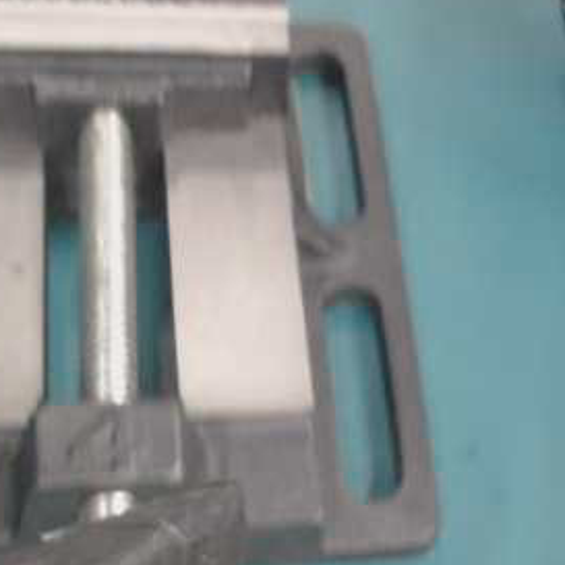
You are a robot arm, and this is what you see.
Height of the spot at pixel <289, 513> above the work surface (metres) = 0.026
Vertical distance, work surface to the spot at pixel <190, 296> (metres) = 0.028
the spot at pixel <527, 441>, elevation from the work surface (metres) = 0.000
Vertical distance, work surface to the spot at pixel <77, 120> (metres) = 0.034
